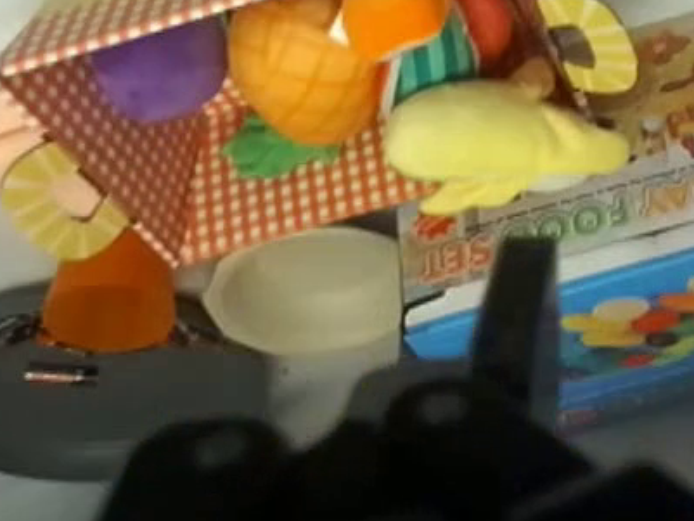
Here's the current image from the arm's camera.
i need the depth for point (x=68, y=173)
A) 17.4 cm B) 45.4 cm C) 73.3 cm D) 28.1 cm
C

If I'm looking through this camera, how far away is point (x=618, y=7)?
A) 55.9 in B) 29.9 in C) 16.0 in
B

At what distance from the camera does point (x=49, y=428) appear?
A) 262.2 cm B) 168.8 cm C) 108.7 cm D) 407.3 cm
C

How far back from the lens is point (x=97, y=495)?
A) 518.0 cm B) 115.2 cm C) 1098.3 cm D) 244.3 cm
B

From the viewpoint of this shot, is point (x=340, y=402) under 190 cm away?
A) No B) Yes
B

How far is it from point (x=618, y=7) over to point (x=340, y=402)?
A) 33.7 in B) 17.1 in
B

